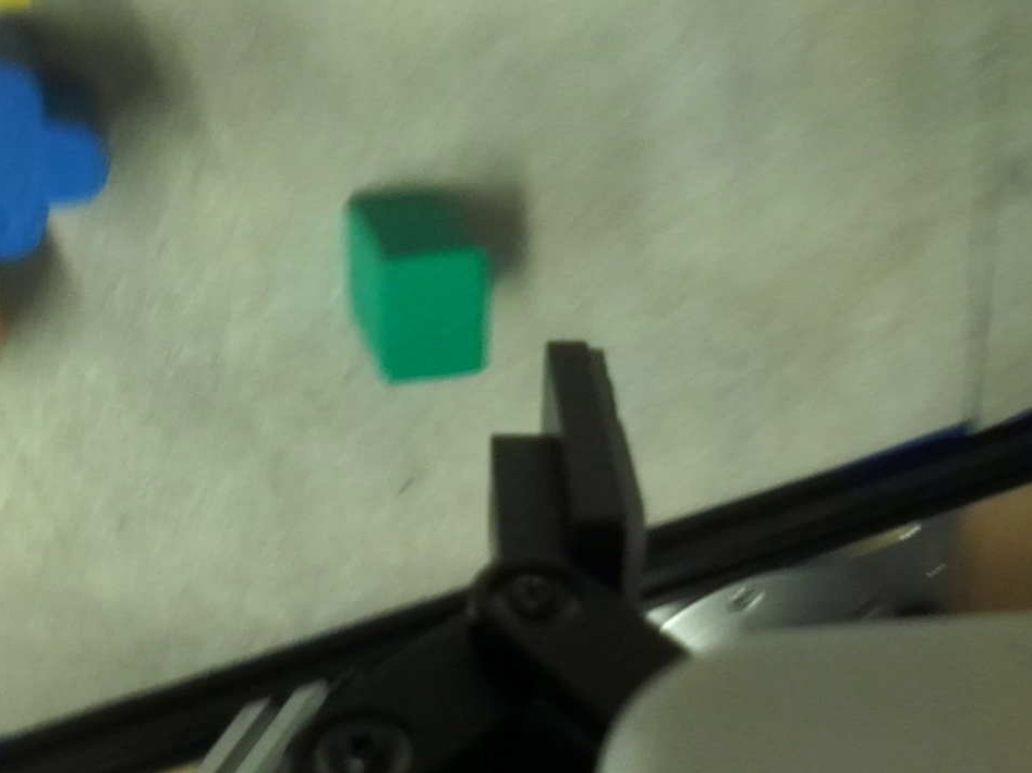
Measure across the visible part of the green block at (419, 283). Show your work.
Actual size ≈ 5.0 cm
Edge pixels: (414, 193), (426, 376)
Size in the image = √((426 - 414)² + (376 - 193)²) = 183 px
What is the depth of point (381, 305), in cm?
28.6
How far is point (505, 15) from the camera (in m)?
0.300
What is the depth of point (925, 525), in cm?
42.9
